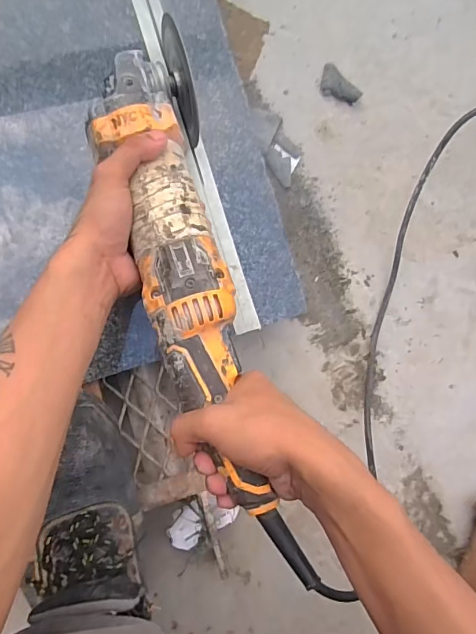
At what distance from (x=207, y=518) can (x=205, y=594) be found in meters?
0.116

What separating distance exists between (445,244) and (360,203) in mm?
113

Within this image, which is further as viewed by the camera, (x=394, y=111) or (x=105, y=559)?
(x=394, y=111)

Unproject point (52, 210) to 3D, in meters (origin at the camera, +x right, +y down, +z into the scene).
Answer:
(-0.165, -0.095, 0.403)

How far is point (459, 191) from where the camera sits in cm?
53.5

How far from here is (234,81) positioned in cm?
42.6

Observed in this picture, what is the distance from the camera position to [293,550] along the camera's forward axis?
301 mm

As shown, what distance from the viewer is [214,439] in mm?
283

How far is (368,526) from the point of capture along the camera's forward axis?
24.6 centimetres

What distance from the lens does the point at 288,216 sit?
1.647ft

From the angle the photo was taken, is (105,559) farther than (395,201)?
No

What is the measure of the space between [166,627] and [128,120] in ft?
1.616

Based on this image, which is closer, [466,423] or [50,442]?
[50,442]

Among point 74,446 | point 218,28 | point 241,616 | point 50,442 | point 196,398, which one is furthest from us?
point 241,616

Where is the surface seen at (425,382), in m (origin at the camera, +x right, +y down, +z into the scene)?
(0.214, 0.074, 0.516)

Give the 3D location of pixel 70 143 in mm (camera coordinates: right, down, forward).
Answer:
(-150, -156, 405)

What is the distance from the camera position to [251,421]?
28.0 centimetres

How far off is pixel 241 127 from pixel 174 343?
231 millimetres

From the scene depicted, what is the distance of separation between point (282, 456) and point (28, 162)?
33.3cm

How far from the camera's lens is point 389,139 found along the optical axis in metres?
0.520

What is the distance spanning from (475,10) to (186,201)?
0.467m

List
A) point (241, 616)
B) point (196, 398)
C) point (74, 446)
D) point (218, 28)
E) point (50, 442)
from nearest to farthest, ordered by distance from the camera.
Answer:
point (50, 442)
point (196, 398)
point (74, 446)
point (218, 28)
point (241, 616)

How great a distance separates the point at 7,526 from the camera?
0.236 meters
